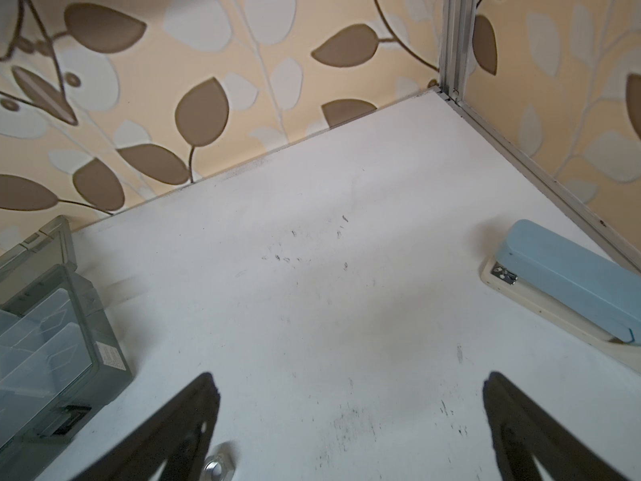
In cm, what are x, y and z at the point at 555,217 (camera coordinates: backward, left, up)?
(-27.1, -26.0, 2.3)

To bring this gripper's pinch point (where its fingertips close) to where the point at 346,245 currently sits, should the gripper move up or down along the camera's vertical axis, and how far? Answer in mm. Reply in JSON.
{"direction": "up", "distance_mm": 44}

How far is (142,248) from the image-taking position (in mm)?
447

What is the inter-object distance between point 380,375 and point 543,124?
0.38 meters

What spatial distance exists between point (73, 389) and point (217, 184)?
1.007 feet

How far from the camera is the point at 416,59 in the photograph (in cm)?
46.2

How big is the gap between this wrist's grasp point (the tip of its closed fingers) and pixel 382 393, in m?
0.17

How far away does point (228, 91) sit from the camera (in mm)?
446

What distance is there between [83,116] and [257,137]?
24.7 centimetres

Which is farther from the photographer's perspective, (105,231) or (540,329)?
(105,231)

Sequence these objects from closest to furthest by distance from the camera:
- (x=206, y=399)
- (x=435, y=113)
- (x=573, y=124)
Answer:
(x=206, y=399) → (x=573, y=124) → (x=435, y=113)

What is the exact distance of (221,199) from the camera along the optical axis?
1.508ft

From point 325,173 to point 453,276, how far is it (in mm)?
240

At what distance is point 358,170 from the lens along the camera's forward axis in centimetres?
40.5

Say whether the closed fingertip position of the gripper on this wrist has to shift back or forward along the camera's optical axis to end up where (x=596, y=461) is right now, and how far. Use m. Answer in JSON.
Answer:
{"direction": "back", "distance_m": 0.039}

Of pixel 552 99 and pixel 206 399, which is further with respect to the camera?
pixel 552 99

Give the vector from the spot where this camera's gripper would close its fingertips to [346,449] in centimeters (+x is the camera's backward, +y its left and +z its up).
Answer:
(-12.6, -1.2, -11.0)

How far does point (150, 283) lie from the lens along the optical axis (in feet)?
1.30

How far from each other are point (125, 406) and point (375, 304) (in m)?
0.28

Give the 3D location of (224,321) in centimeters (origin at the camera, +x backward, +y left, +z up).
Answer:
(-32.7, 10.8, -8.7)

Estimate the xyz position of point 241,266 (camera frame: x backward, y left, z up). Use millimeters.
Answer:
(-365, 101, -32)

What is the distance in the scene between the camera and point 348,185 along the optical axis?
39.2 centimetres

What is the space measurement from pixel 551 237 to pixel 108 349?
0.45 meters

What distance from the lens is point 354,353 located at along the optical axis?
0.854ft

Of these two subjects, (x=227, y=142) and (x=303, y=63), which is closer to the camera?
(x=303, y=63)

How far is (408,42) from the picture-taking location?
0.44 metres

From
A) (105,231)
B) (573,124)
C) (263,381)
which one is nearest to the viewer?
(263,381)
